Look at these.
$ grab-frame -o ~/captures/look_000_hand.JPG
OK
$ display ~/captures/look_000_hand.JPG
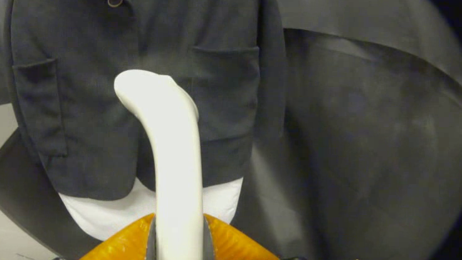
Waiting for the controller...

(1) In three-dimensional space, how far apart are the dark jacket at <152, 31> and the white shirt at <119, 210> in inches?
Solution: 12.3 inches
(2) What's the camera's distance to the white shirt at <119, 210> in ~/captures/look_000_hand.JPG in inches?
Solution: 10.6 inches
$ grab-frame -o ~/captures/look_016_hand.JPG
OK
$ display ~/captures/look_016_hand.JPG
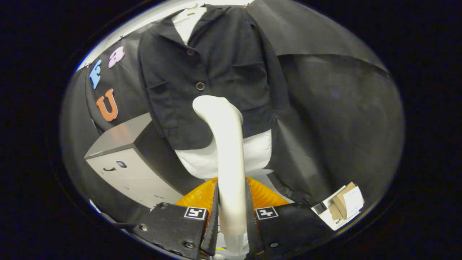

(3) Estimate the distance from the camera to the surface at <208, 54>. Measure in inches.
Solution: 9.2 inches
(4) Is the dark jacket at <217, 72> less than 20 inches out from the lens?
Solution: yes
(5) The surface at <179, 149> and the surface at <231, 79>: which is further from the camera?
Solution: the surface at <179, 149>
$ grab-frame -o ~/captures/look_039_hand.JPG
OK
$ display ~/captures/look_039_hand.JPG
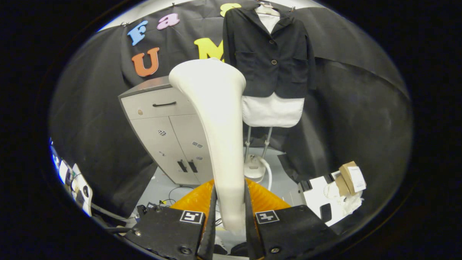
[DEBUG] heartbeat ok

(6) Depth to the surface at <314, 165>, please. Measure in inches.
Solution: 36.3 inches
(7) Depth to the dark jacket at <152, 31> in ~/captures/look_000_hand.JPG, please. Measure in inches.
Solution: 8.0 inches
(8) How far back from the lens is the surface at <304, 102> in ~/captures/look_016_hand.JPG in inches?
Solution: 20.5 inches
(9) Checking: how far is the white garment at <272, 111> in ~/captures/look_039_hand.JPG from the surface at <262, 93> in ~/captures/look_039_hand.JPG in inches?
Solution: 4.4 inches
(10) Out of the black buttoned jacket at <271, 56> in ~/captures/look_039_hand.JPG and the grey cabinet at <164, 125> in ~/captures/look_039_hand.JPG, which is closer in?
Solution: the black buttoned jacket
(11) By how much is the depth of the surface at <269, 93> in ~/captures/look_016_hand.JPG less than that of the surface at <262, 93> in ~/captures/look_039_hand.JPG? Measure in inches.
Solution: 8.0 inches
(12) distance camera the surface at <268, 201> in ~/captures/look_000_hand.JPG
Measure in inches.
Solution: 35.4 inches
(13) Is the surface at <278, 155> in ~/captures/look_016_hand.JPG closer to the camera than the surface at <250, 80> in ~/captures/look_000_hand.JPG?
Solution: no
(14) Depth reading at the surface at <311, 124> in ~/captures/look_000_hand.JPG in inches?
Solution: 22.9 inches
